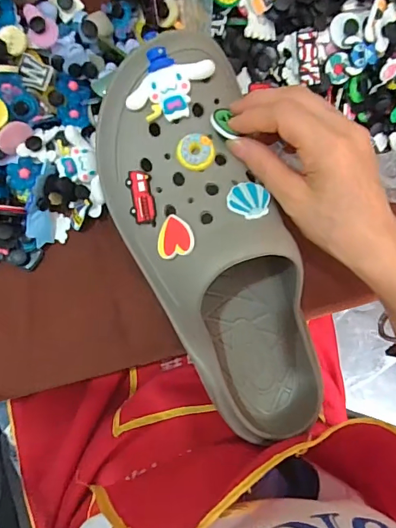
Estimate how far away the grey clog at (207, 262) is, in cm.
28.6
